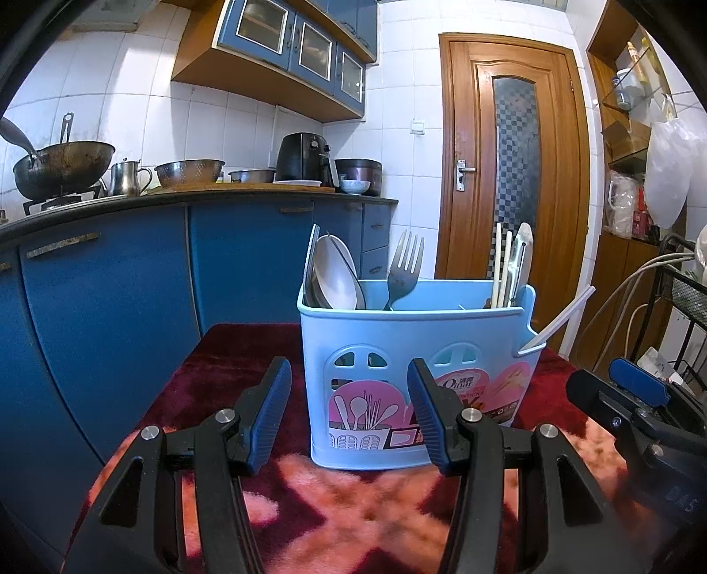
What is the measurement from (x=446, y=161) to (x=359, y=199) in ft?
2.082

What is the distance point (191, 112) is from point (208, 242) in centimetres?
75.6

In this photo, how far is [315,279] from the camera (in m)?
0.191

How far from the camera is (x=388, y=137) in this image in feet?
4.696

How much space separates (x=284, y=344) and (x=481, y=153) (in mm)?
1440

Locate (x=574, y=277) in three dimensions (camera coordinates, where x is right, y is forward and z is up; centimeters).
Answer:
(124.3, 114.5, 9.2)

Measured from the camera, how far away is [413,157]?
1.409 meters

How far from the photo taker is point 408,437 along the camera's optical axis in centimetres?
17.8

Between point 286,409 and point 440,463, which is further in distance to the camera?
point 286,409

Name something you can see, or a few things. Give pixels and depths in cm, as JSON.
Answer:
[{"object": "blue utensil holder", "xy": [397, 333], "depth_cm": 15.0}]

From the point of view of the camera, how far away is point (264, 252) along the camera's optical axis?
721 mm

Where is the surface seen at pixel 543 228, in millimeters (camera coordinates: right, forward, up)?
(1044, 1186, 362)

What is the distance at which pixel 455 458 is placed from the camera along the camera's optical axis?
62 mm

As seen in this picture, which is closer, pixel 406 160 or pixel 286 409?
pixel 286 409

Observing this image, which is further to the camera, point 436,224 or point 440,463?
point 436,224

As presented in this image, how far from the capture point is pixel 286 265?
0.818m

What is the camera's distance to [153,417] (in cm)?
20.2

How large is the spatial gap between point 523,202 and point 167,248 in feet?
5.129
